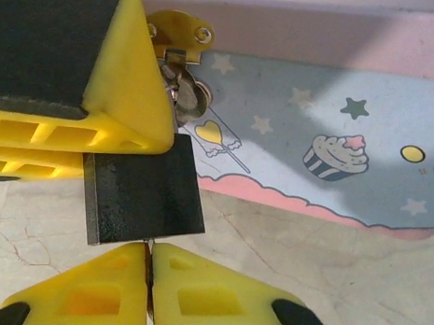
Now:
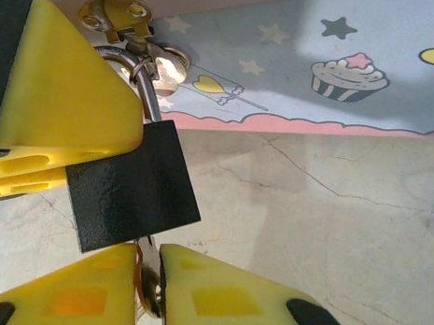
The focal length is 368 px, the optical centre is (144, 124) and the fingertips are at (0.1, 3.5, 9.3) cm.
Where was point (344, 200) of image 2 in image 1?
[278, 276]
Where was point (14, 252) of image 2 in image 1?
out of view
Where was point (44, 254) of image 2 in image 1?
out of view
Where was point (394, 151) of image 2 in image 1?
[319, 246]
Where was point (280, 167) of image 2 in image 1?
[231, 239]
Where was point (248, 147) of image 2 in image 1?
[207, 215]
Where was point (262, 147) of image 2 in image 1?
[219, 219]
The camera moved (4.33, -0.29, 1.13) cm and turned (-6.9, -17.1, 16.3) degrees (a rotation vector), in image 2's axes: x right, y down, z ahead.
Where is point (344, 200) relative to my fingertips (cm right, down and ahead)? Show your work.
Same point in image 1: (278, 276)
Lens distortion: small
With the camera's turn undone = (278, 276) rotated by (6.9, 17.1, -16.3) degrees = (452, 184)
Disparity in x = 452 - 344 = 108 px
Pixels from centre = 452 - 144 = 308 px
Depth = (focal length * move right - pixels from centre * move ahead) / disparity = (368 * 4.33 - 308 * 1.13) / 108 = (1593.44 - 348.04) / 108 = 1245.4 / 108 = 11.5 cm
Right of the camera = (x - centre x) * depth / focal length = (344 - 144) * 11.5 / 368 = 6.2 cm
Down from the camera = (y - centre y) * depth / focal length = (200 - 124) * 11.5 / 368 = 2.4 cm
Offset = (right, down, depth) - fingertips = (6.2, 2.4, 11.5) - (0.1, 3.5, 9.3) = (6.1, -1.1, 2.2) cm
If I closed now, would that point be between the fingertips? no
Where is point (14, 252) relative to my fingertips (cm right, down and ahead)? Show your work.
Same point in image 1: out of view, so can't triangulate
Estimated depth: about 19.2 cm
Right of the camera = (x - centre x) * depth / focal length = (14 - 144) * 19.2 / 368 = -6.8 cm
Down from the camera = (y - centre y) * depth / focal length = (252 - 124) * 19.2 / 368 = 6.7 cm
Offset = (right, down, depth) - fingertips = (-6.8, 6.7, 19.2) - (0.1, 3.5, 9.3) = (-6.9, 3.2, 9.9) cm
If I closed now, would that point be between the fingertips? no
